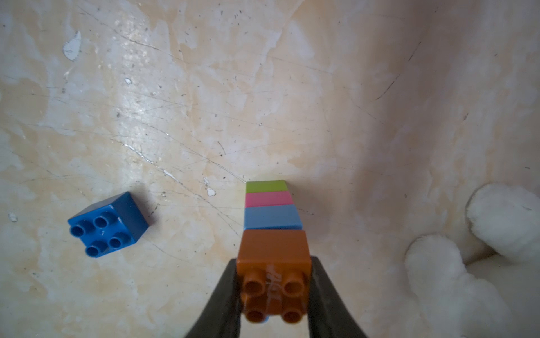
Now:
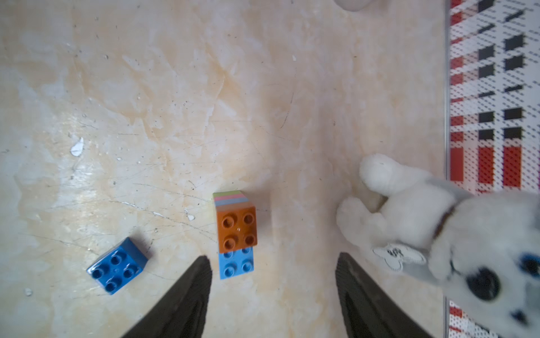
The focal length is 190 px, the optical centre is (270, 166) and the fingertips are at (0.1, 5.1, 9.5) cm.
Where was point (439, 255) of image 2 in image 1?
out of view
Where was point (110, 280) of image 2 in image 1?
[93, 242]
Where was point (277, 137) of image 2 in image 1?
[364, 113]
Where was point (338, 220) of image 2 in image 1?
[410, 260]
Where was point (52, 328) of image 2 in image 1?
[38, 262]
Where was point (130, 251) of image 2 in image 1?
[126, 212]
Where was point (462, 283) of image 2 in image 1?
out of view
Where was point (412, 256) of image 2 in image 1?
out of view
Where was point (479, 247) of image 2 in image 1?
out of view
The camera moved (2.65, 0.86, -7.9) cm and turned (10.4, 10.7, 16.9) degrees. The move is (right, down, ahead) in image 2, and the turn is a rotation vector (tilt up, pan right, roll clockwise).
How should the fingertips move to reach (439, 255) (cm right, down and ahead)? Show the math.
Match in image 1: out of view, so can't triangulate
Estimated depth ≈ 16.0 cm
Right of the camera ≈ 14.3 cm
Down from the camera ≈ 7.1 cm
From the fingertips = (right, down, depth) - fingertips = (14.3, 7.1, 16.0) - (0.1, 5.1, 9.5) = (14.2, 2.0, 6.5) cm
Would the fingertips close on that exact spot? no
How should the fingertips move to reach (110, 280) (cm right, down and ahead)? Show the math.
Match in image 1: (93, 242)
Lens distortion: small
With the camera's turn undone = (93, 242) rotated by (-10.4, -10.7, -16.9) degrees = (27, 388)
Shift in y = 388 - 280 = 108 px
Pixels from centre = 388 - 166 = 222 px
Depth = (focal length × move down - pixels from centre × move ahead) / shift = (190 × 0.86 - 222 × (-7.9)) / 108 = (163.4 - (-1753.8)) / 108 = 1917.2 / 108 = 17.8 cm
Right of the camera ≈ -15.2 cm
Down from the camera ≈ 10.1 cm
From the fingertips = (right, down, depth) - fingertips = (-15.2, 10.1, 17.8) - (0.1, 5.1, 9.5) = (-15.3, 5.0, 8.3) cm
Would the fingertips close on that exact spot? no
